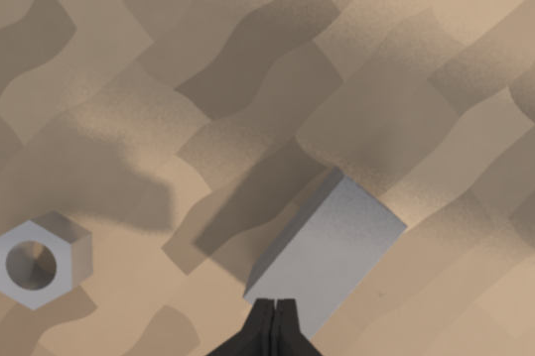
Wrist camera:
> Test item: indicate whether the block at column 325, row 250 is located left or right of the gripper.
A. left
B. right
B
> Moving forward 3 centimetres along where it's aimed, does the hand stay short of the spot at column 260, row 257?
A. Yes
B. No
A
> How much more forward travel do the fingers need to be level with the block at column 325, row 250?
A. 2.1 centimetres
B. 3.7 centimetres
B
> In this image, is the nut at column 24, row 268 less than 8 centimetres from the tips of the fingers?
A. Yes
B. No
B
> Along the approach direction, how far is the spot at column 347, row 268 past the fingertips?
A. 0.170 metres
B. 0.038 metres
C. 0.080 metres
B
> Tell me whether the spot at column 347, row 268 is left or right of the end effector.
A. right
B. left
A
